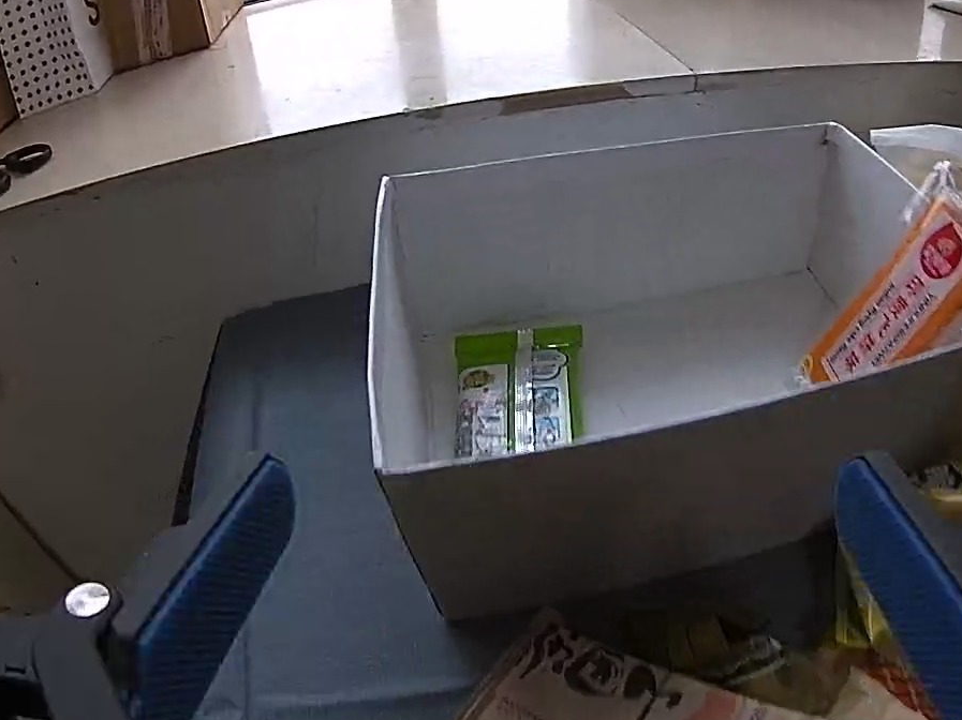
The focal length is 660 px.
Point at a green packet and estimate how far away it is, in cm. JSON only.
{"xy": [518, 387], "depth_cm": 36.5}
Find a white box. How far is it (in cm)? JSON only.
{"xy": [697, 261], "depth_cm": 43.1}
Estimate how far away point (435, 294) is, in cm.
40.1
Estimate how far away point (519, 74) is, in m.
0.461
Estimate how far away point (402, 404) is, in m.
0.282
